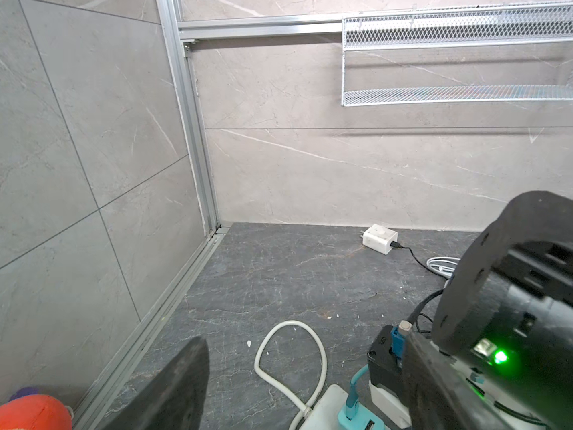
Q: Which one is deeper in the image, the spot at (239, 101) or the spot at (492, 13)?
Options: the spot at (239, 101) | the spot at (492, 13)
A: the spot at (239, 101)
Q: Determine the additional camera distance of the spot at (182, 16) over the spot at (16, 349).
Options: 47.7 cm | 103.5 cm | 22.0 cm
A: 22.0 cm
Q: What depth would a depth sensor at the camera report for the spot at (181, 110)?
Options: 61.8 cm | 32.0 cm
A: 61.8 cm
